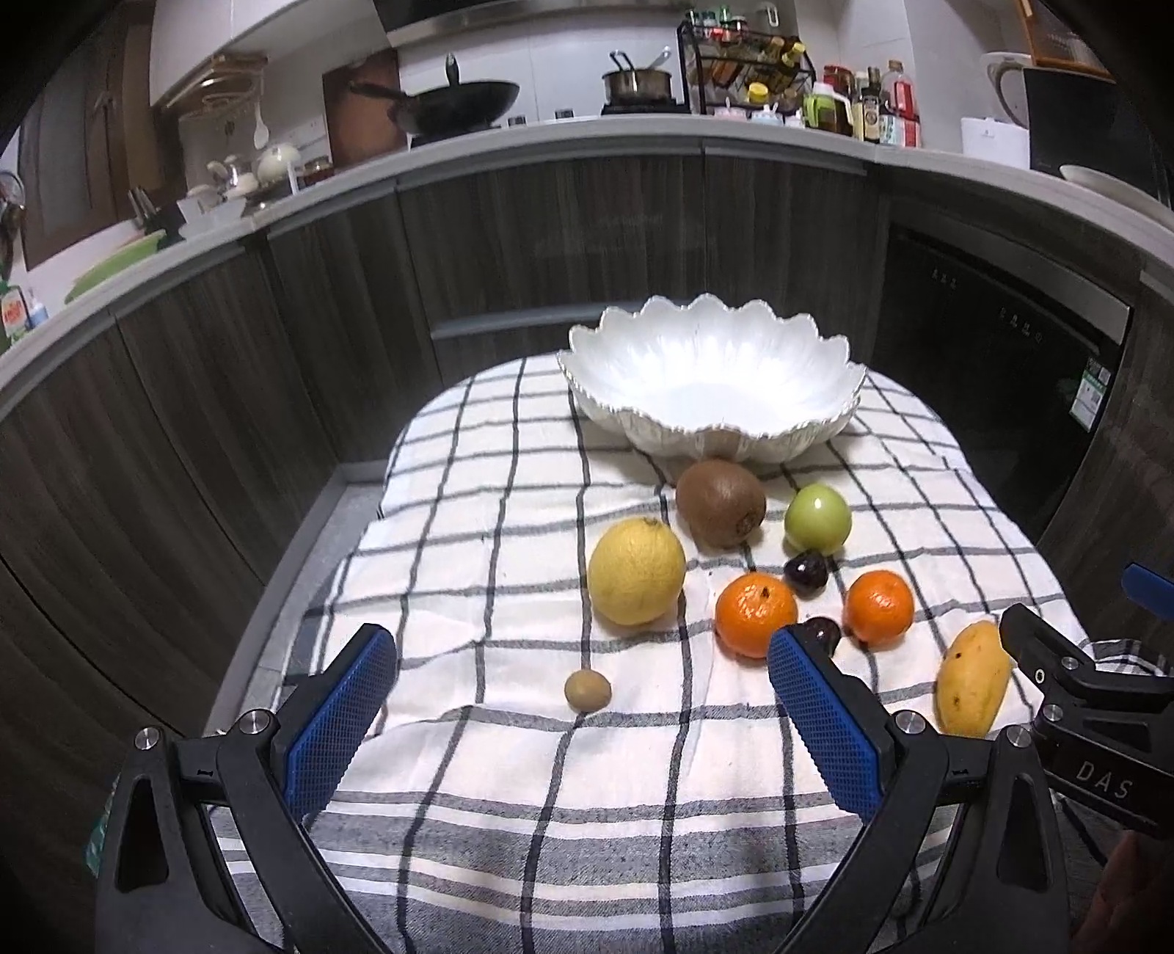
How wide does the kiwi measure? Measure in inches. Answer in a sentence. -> The true width of the kiwi is 2.3 in.
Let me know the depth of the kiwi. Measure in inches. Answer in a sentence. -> The estimated depth of the kiwi from the camera is 10.9 in.
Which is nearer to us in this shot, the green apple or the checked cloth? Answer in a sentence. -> In the comparison between the green apple and the checked cloth, the closer to the camera is the checked cloth.
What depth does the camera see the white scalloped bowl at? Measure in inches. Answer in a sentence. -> The white scalloped bowl sits 18.5 in from the camera.
